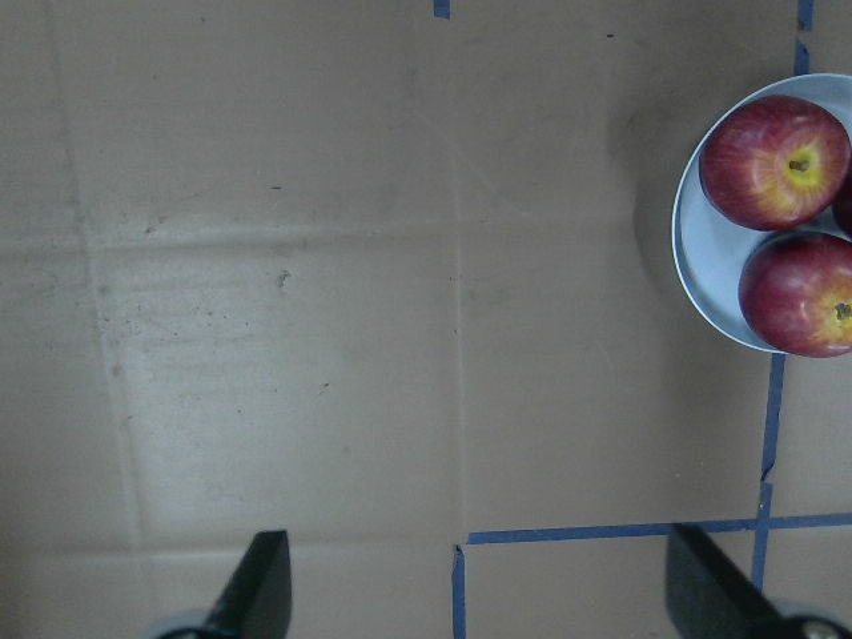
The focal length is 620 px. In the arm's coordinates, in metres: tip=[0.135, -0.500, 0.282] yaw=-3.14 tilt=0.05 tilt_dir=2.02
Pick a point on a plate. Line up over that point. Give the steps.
Plate: at (711, 246)
Going straight down, the gripper lands at: (439, 343)
Error right in the picture ~ 0.185 m
Error up in the picture ~ 0.064 m
Picture right, in the arm's axes = (cos(yaw), sin(yaw)) = (cos(-3.14), sin(-3.14)) = (-1.000, -0.002)
Picture up, in the arm's axes = (-sin(yaw), cos(yaw)) = (0.002, -1.000)
Move = error right * picture right + error up * picture up = 0.185 * (-1.000, -0.002) + 0.064 * (0.002, -1.000) = (-0.185, -0.064) m
Target = tip + move = (0.135, -0.500) + (-0.185, -0.064) = (-0.050, -0.564) m
Distance to move = sqrt((-0.185)**2 + (-0.064)**2) = 0.196 m
Lined up to begin with (within 0.02 m)? 0.196 >= 0.02, so no
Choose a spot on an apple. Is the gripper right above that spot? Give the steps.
Apple: at (774, 165)
Going straight down, the gripper lands at: (439, 343)
Error right in the picture ~ 0.187 m
Error up in the picture ~ 0.112 m
Picture right, in the arm's axes = (cos(yaw), sin(yaw)) = (cos(-3.14), sin(-3.14)) = (-1.000, -0.002)
Picture up, in the arm's axes = (-sin(yaw), cos(yaw)) = (0.002, -1.000)
Move = error right * picture right + error up * picture up = 0.187 * (-1.000, -0.002) + 0.112 * (0.002, -1.000) = (-0.187, -0.112) m
Target = tip + move = (0.135, -0.500) + (-0.187, -0.112) = (-0.052, -0.612) m
Distance to move = sqrt((-0.187)**2 + (-0.112)**2) = 0.218 m
Lined up (within 0.02 m)? 0.218 >= 0.02, so no
